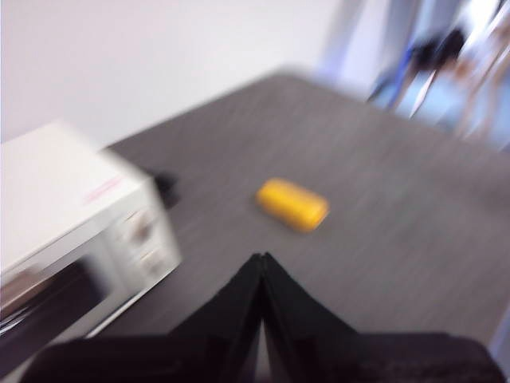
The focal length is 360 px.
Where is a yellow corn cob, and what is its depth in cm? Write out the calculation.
Pixel: (292, 204)
Opposite edges: (259, 188), (323, 220)
Span in the image = sqrt((323 - 259)^2 + (220 - 188)^2) = 72 px
Real span: about 13.5 cm
Depth = focal length * real span / span in the image = 360 * 13.5 / 72 = 67.5 cm
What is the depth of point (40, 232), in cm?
36.7
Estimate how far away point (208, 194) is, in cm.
70.5
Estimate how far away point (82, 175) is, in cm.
43.4
